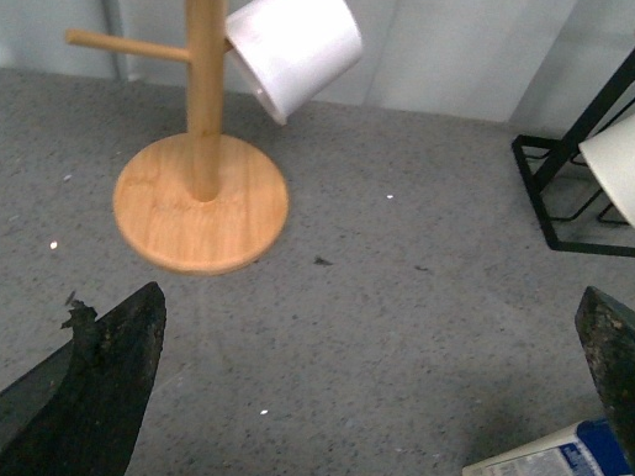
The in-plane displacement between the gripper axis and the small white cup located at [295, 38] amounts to one inch to the left and one inch up.
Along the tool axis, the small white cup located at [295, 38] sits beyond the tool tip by eight inches.
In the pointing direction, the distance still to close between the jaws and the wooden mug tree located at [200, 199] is ten inches.
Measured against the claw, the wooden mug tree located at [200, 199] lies left.
